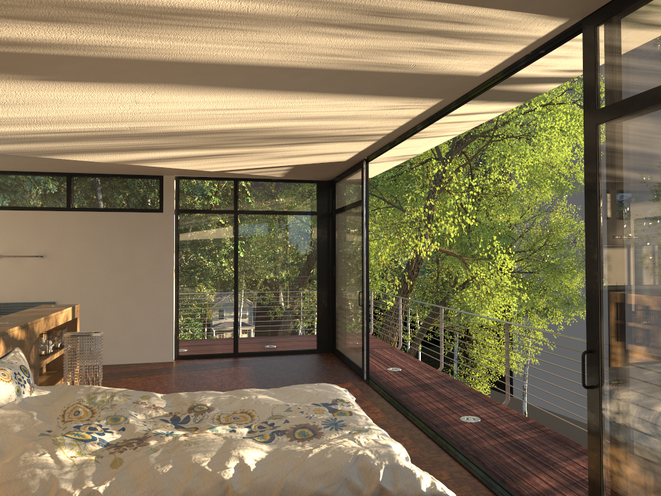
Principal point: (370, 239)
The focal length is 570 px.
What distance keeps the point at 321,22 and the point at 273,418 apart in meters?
1.95

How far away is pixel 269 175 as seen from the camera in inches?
262

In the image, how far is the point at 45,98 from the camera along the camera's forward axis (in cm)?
253

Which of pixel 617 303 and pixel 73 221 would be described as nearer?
pixel 617 303

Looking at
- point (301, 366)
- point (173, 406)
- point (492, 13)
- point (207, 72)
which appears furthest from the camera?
point (301, 366)

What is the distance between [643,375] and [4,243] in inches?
294

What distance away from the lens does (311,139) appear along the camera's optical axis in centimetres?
465

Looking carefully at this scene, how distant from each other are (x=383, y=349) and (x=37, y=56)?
22.7ft

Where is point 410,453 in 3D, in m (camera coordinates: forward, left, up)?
(4.08, -0.28, -1.53)

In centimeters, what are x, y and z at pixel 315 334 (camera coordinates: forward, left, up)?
(819, 79, -136)

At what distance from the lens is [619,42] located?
2351mm

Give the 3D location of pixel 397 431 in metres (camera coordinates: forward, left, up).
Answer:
(4.57, -0.21, -1.54)

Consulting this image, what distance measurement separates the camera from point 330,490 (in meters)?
2.16

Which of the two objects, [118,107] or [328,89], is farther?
[328,89]

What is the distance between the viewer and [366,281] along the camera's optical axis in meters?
6.53

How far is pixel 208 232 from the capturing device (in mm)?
7837

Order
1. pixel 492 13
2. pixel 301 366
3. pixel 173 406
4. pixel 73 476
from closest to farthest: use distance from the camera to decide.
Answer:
pixel 73 476, pixel 492 13, pixel 173 406, pixel 301 366

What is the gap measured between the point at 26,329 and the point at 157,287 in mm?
3835

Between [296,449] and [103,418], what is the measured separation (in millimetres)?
1020

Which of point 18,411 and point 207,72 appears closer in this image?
point 207,72

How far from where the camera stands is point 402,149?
244 inches

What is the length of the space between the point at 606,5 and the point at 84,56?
2.11 metres

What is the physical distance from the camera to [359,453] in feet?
7.61
